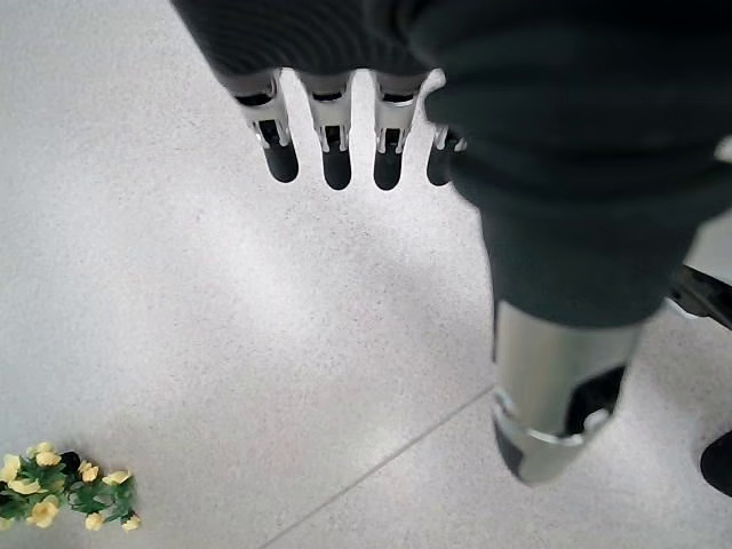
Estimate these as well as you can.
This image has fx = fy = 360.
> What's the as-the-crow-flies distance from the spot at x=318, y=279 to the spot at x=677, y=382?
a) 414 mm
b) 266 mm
a)
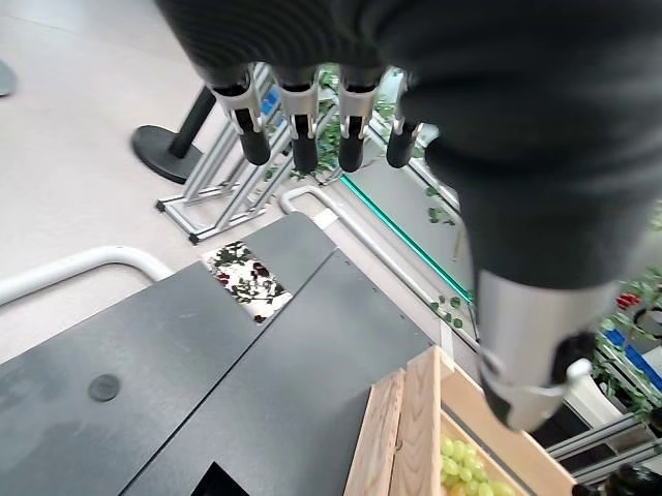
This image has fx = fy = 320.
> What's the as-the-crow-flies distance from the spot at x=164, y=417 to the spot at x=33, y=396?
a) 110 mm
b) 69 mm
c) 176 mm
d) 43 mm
a)
